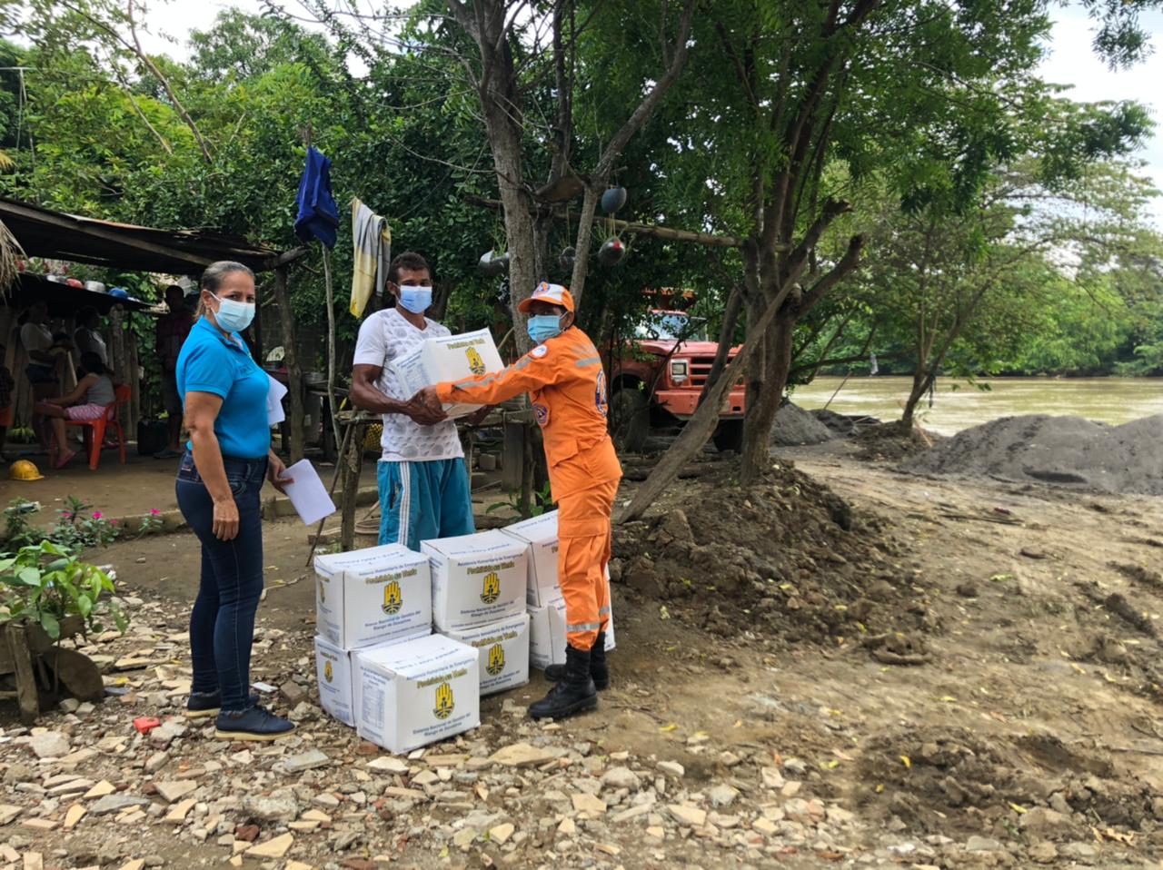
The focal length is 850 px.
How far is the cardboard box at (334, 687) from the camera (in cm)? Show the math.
Endpoints: (316, 636), (352, 726)
Real span ≈ 41.6 cm
Apparent span = √((352 − 316)² + (726 − 636)²) = 97 px
Distance from the camera = focal length × real span / apparent span = 850 × 41.6 / 97 = 364.5 cm
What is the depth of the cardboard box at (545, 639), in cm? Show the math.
Endpoints: (547, 603), (549, 665)
Real span ≈ 30.5 cm
Apparent span = √((549 − 547)² + (665 − 603)²) = 62 px
Distance from the camera = focal length × real span / apparent span = 850 × 30.5 / 62 = 418.1 cm
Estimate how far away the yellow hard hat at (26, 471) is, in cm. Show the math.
Endpoints: (10, 476), (43, 476)
Real span ≈ 31.1 cm
Apparent span = 43 − 10 = 33 px
Distance from the camera = focal length × real span / apparent span = 850 × 31.1 / 33 = 801.1 cm
